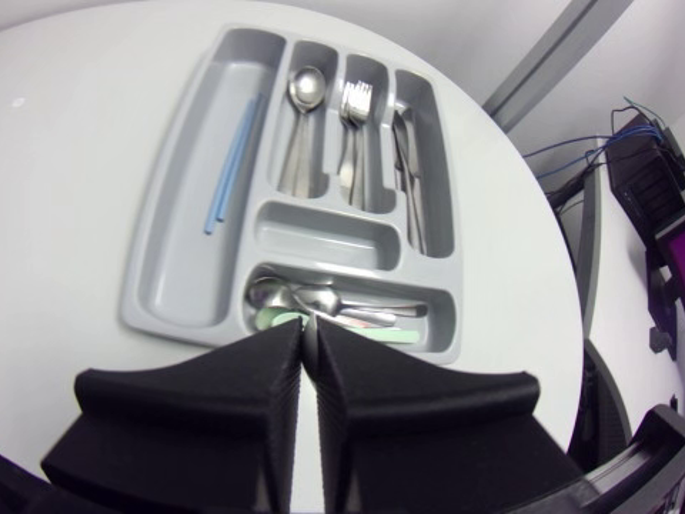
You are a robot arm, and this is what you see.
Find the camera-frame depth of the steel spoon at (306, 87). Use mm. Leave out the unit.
347
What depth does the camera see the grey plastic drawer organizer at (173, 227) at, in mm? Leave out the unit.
259
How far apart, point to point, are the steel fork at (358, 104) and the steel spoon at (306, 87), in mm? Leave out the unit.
68
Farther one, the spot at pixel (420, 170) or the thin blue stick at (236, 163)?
spot at pixel (420, 170)
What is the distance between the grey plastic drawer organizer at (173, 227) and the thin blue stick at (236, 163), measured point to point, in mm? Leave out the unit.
89
